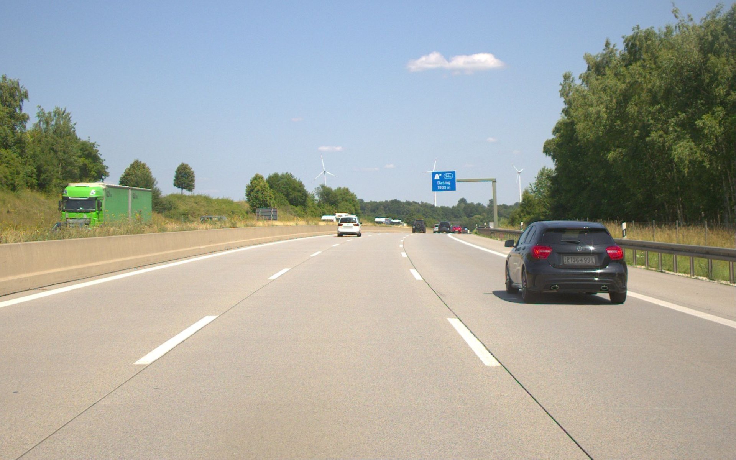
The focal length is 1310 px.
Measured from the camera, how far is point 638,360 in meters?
14.0

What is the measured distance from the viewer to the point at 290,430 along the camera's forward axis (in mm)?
9273

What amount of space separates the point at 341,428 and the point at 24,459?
2.28m

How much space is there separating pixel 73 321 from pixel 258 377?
6.65m

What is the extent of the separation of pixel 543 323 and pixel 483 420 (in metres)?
8.83

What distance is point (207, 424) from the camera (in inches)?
375

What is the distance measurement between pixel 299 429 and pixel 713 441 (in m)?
2.86

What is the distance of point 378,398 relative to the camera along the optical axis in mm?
10876

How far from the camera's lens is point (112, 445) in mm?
8513

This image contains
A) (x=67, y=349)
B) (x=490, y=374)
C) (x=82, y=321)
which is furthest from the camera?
(x=82, y=321)

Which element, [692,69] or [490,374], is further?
[692,69]

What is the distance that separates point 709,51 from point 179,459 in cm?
6860

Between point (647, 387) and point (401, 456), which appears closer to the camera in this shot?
point (401, 456)

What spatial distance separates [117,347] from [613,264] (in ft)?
30.5

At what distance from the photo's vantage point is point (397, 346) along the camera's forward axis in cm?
1512

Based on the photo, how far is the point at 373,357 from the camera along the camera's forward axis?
14.0 meters

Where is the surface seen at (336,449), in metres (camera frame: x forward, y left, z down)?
(8.47, 0.19, 1.44)

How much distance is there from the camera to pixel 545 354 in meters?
14.4

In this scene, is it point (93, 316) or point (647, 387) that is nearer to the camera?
point (647, 387)

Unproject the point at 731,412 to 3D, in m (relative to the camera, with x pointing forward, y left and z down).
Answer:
(10.33, -2.88, 1.46)

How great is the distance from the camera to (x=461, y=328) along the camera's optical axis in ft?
57.2

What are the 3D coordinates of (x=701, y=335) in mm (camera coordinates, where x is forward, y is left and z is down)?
(16829, -4300, 1409)

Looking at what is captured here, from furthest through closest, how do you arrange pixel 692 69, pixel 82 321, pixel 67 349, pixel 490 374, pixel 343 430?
1. pixel 692 69
2. pixel 82 321
3. pixel 67 349
4. pixel 490 374
5. pixel 343 430
